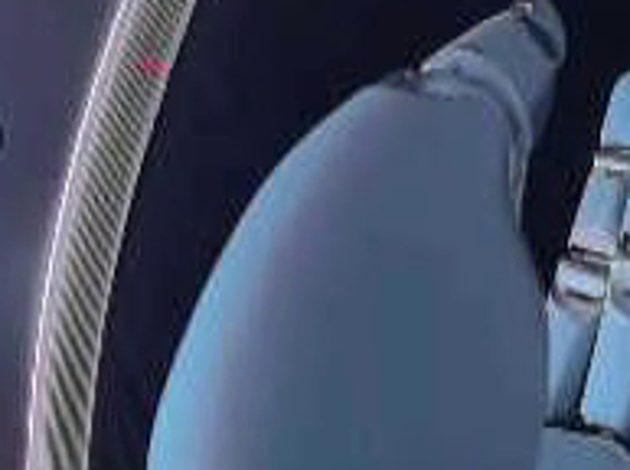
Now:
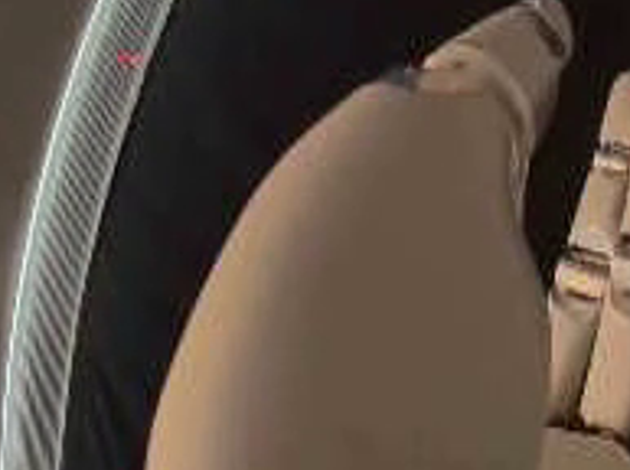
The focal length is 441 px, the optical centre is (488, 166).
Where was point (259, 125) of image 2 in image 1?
[283, 130]
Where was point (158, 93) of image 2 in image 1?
[179, 99]
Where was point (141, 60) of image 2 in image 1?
[164, 65]
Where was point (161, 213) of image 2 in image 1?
[185, 219]
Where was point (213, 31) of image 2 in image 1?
[234, 36]
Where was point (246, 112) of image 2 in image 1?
[270, 117]
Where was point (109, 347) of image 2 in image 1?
[133, 353]
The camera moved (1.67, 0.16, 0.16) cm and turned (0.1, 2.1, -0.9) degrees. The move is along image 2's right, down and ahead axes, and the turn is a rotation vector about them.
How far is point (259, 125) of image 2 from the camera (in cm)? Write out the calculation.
Match in image 1: (283, 130)
Lens distortion: too large to triangulate
Depth by eye ≈ 77.3 cm
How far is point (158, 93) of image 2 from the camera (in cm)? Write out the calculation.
Match in image 1: (179, 99)
Lens distortion: too large to triangulate
Depth by eye ≈ 92.3 cm
